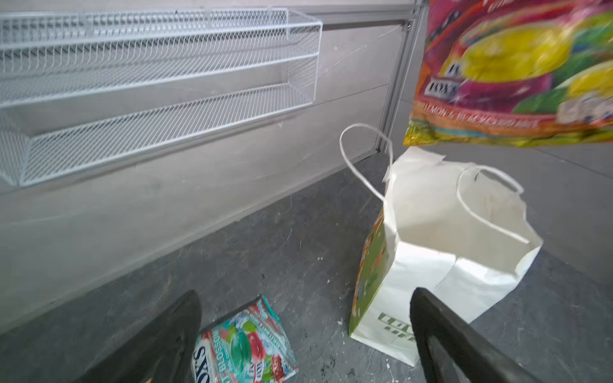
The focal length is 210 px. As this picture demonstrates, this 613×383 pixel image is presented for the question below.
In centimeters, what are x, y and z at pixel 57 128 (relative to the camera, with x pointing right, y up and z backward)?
(-37.2, 7.2, -31.9)

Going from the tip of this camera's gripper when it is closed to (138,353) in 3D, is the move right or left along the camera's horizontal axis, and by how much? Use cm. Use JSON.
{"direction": "left", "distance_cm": 4.8}

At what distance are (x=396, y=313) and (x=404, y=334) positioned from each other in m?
0.048

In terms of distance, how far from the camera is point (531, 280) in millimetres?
463

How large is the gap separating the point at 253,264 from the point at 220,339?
14.9 cm

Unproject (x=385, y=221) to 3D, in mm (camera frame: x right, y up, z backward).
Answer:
(88, -42, -237)

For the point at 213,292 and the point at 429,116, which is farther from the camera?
the point at 213,292

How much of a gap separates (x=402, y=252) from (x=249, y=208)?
46.8 centimetres

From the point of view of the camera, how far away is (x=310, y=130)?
24.59 inches

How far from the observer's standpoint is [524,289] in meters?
0.449

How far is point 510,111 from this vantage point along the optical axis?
0.442 feet

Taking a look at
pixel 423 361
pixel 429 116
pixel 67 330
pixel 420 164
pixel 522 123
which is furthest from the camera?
pixel 67 330

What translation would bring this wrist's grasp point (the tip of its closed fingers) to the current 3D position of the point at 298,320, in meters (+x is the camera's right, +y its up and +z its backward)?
(-0.014, -0.196, -0.310)

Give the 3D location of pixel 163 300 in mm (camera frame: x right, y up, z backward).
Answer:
(-284, -224, -428)

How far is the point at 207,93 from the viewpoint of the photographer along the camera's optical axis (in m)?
0.421

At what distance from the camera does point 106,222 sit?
1.393 feet

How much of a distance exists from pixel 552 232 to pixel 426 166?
49.5cm

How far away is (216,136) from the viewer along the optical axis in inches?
18.62

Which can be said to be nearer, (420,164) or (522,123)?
(522,123)

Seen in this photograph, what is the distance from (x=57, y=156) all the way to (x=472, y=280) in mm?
508

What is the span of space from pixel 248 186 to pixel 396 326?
44.3 centimetres

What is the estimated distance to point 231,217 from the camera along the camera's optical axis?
58.9 centimetres

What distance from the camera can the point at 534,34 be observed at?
0.125 meters

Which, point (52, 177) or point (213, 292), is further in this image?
point (213, 292)

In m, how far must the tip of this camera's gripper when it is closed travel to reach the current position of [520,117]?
0.164

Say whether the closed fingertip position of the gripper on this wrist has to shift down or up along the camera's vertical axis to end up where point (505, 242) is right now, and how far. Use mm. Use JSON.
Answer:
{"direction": "down", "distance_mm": 23}

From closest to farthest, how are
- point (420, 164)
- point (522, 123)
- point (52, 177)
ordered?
point (522, 123)
point (52, 177)
point (420, 164)
